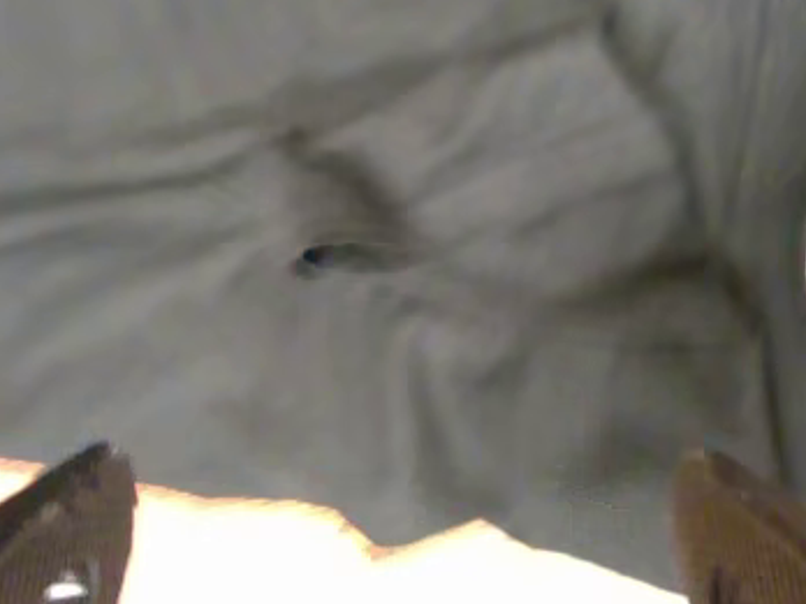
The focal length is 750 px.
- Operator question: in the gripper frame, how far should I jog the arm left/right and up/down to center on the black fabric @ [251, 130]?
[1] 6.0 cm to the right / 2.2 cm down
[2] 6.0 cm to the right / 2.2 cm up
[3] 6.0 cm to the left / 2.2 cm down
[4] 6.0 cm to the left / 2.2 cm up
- [3] 6.0 cm to the left / 2.2 cm down
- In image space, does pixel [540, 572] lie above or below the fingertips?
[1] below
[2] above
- [1] below
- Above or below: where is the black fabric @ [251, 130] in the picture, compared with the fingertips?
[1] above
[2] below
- [1] above
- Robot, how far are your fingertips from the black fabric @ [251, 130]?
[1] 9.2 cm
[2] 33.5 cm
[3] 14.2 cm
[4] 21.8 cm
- [4] 21.8 cm
